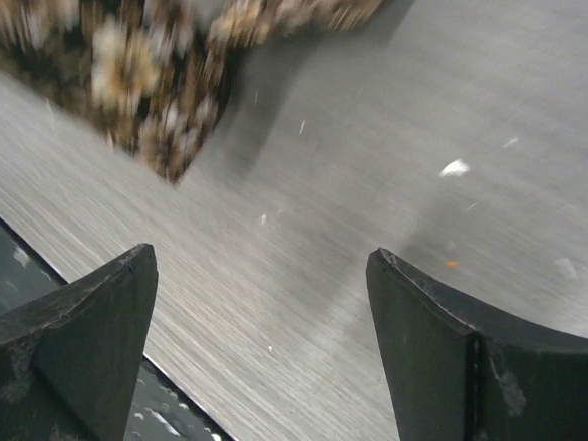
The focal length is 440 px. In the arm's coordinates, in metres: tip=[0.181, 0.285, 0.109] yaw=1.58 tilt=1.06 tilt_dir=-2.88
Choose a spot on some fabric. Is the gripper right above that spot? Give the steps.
Fabric: pixel (84, 25)
Where the gripper would land: (330, 260)
Offset right in the picture ~ -0.064 m
Offset up in the picture ~ 0.088 m
Picture right, in the arm's axes = (cos(yaw), sin(yaw)) = (cos(1.58), sin(1.58)) = (-0.009, 1.000)
Picture up, in the arm's axes = (-sin(yaw), cos(yaw)) = (-1.000, -0.009)
Move = offset right * picture right + offset up * picture up = -0.064 * (-0.009, 1.000) + 0.088 * (-1.000, -0.009) = (-0.087, -0.065) m
Goal = tip + move = (0.181, 0.285) + (-0.087, -0.065) = (0.094, 0.220) m
Length of the move = sqrt((-0.087)**2 + (-0.065)**2) = 0.109 m
Lined up (within 0.02 m)? 0.109 >= 0.02, so no
